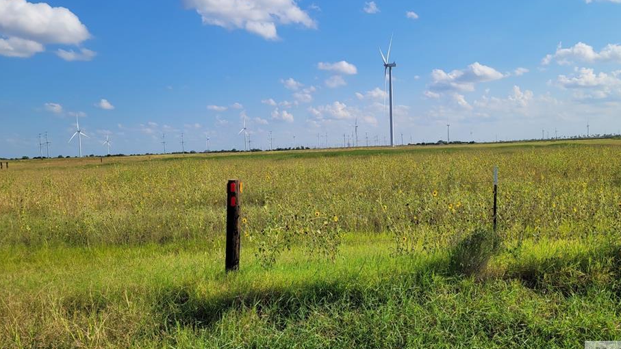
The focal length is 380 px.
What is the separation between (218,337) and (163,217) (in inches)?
241

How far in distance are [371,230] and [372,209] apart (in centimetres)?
90

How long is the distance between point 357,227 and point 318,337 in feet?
16.5

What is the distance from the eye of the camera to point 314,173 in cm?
1664

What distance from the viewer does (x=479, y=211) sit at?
6460 mm

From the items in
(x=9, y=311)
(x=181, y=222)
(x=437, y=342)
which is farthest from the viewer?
(x=181, y=222)

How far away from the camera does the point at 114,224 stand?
27.7 ft

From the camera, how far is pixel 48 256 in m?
7.07

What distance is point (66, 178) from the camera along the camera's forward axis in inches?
767

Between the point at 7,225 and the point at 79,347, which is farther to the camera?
the point at 7,225

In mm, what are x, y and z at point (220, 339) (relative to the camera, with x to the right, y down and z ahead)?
(-820, 1515, 3454)

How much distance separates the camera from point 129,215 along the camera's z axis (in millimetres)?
9097

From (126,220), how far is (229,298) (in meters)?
5.57

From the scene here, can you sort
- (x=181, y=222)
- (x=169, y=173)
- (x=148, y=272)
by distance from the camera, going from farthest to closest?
(x=169, y=173)
(x=181, y=222)
(x=148, y=272)

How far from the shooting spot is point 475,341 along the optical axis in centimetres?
338

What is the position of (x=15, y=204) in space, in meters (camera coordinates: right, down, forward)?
(-8.29, 0.86, 10.76)

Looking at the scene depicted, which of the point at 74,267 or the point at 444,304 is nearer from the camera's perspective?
the point at 444,304

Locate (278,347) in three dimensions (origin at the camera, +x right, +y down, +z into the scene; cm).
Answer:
(-28, 153, 332)

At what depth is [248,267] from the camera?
5260 mm

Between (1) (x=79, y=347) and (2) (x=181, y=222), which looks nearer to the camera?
(1) (x=79, y=347)

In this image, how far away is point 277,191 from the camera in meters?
12.5

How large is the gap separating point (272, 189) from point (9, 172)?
26.4 m

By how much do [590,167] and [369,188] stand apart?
11.0m
